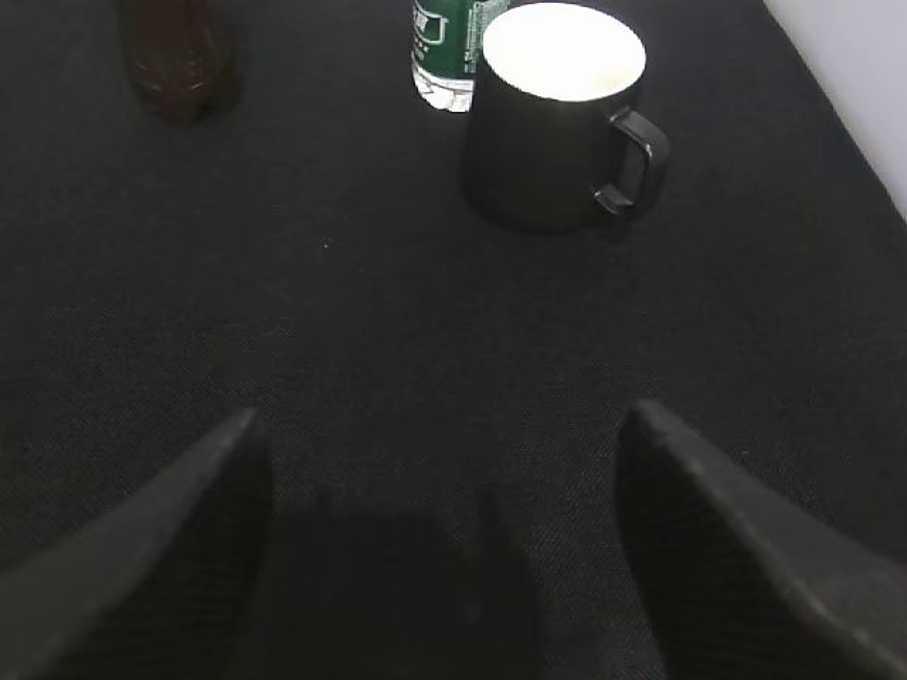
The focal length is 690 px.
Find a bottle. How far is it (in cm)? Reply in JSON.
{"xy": [448, 27], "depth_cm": 36.0}
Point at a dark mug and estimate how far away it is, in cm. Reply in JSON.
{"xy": [553, 126], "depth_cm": 29.9}
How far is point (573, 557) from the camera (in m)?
0.247
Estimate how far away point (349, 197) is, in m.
0.348
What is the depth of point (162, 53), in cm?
35.4
